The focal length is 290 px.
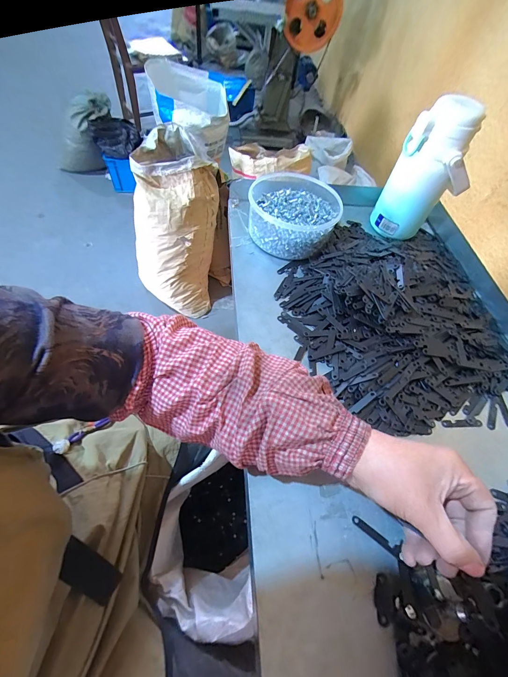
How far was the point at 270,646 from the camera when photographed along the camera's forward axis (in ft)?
0.74

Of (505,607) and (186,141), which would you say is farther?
(186,141)

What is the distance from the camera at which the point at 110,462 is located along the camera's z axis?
436mm

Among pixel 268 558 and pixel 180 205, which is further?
pixel 180 205

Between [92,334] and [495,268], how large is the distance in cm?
155.3

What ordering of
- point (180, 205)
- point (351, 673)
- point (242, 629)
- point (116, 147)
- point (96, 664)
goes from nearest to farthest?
point (351, 673)
point (96, 664)
point (242, 629)
point (180, 205)
point (116, 147)

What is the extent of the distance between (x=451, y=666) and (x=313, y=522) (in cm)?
13.3

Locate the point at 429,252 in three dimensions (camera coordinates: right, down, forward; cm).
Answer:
(30.1, -14.8, 50.3)

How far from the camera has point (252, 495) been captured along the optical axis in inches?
11.20

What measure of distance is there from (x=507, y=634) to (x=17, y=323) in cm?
44.7

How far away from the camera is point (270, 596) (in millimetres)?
243

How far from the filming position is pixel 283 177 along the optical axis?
0.52m

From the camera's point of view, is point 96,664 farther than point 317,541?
Yes

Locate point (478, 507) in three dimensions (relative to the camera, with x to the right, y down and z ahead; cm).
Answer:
(17.5, 13.1, 22.7)

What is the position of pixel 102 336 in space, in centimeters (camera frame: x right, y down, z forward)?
(-12.6, -0.2, 24.4)

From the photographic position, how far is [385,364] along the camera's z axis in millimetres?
365

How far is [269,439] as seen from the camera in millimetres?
242

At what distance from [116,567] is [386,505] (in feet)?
1.07

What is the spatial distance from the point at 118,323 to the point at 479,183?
1696 mm

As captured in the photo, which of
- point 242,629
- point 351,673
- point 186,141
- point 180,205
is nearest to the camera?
point 351,673

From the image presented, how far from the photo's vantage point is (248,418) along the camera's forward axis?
251mm

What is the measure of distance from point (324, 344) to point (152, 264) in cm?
109.2

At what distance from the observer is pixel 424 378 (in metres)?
0.36
